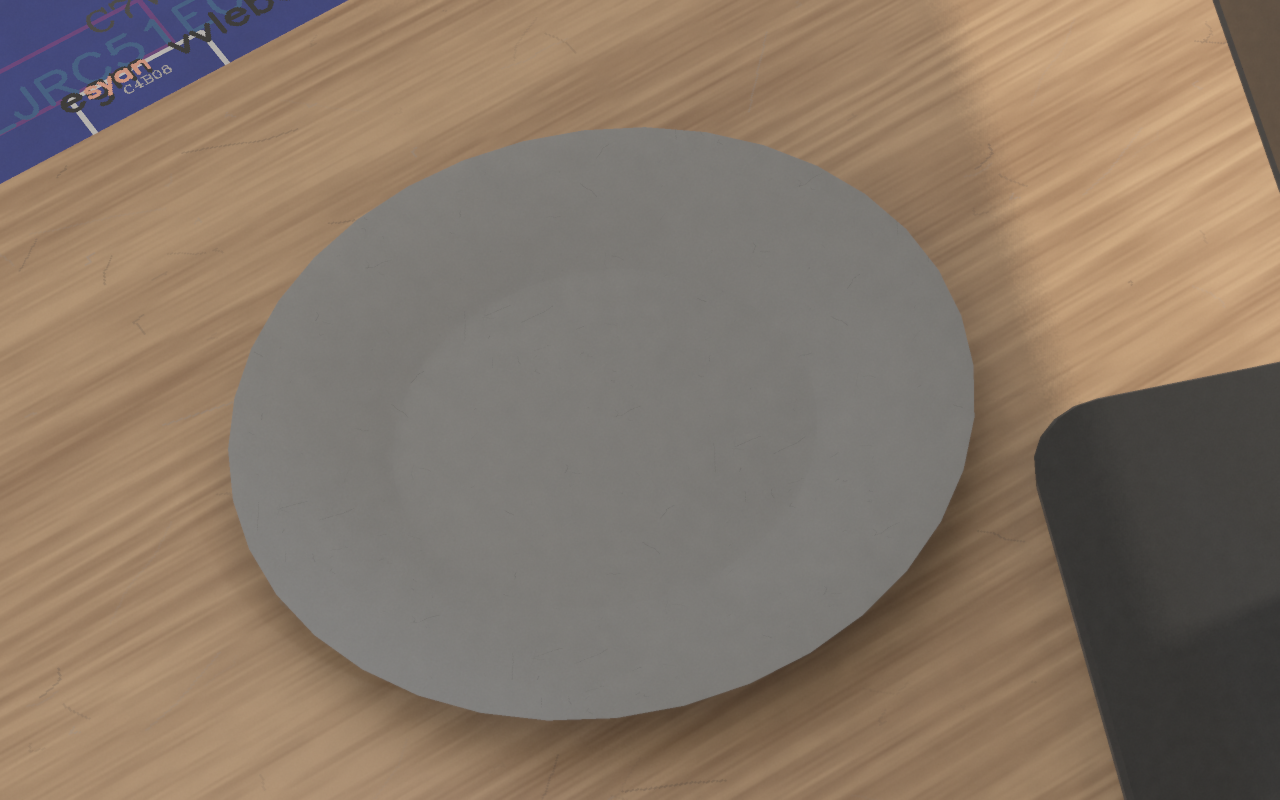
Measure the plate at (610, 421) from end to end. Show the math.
Real size ≈ 23.8 cm
Opposite edges: (232, 490), (970, 356)
Apparent size = √((970 - 232)² + (490 - 356)²) = 750 px
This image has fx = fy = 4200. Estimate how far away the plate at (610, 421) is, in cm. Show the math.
Distance from the camera = focal length · real size / apparent size = 4200 · 23.8 / 750 = 133.3 cm
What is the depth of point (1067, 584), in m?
1.29
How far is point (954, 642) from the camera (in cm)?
128.8
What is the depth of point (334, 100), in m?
1.46
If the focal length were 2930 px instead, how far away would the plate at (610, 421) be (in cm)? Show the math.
Distance from the camera = focal length · real size / apparent size = 2930 · 23.8 / 750 = 93.0 cm
